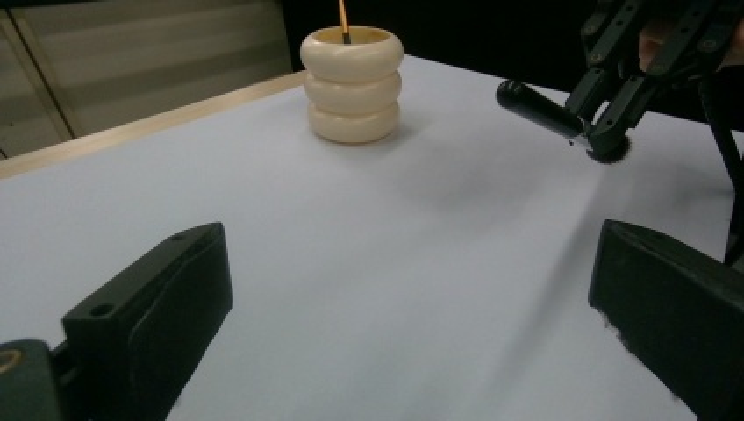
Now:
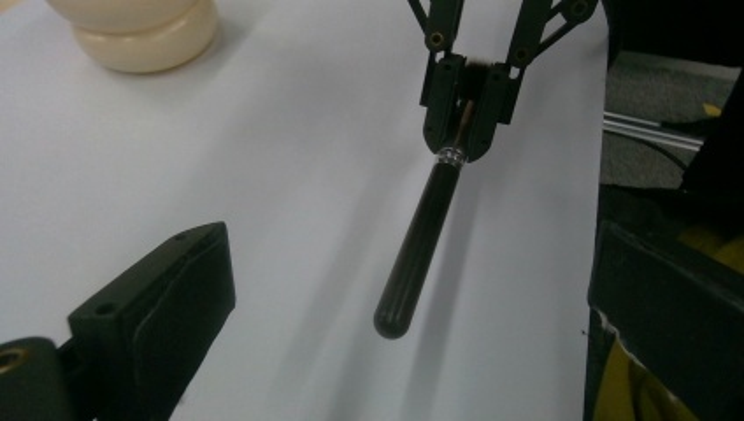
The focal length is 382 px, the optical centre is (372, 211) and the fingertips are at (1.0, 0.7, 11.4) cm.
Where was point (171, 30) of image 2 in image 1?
[367, 119]
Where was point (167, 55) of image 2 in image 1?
[360, 133]
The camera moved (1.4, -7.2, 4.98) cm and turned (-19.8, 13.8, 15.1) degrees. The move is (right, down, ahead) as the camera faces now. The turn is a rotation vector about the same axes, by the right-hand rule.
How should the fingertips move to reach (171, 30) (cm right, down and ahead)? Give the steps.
Match in image 1: (367, 119)
Lens distortion: small
With the camera's turn undone = (367, 119) rotated by (19.8, -13.8, -15.1) degrees = (215, -28)
Disparity in y = -28 - 30 = -58 px
Pixels from centre = -28 - 211 = -239 px
Depth = (focal length × move down - pixels from centre × move ahead) / disparity = (382 × (-7.2) - (-239) × 4.98) / (-58) = (-2750.4 - (-1190.22)) / (-58) = -1560.18 / (-58) = 26.9 cm
Right of the camera ≈ -14.3 cm
Down from the camera ≈ -12.9 cm
From the fingertips = (right, down, depth) - fingertips = (-14.3, -12.9, 26.9) - (1.0, 0.7, 11.4) = (-15.3, -13.6, 15.5) cm
Would the fingertips close on that exact spot? no
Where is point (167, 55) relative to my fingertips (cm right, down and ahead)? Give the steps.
Match in image 1: (360, 133)
Lens distortion: small
With the camera's turn undone = (360, 133) rotated by (19.8, -13.8, -15.1) degrees = (212, -7)
Disparity in y = -7 - 55 = -62 px
Pixels from centre = -7 - 211 = -218 px
Depth = (focal length × move down - pixels from centre × move ahead) / disparity = (382 × (-7.2) - (-218) × 4.98) / (-62) = (-2750.4 - (-1085.64)) / (-62) = -1664.76 / (-62) = 26.9 cm
Right of the camera ≈ -14.6 cm
Down from the camera ≈ -11.1 cm
From the fingertips = (right, down, depth) - fingertips = (-14.6, -11.1, 26.9) - (1.0, 0.7, 11.4) = (-15.6, -11.8, 15.5) cm
Would the fingertips close on that exact spot? no
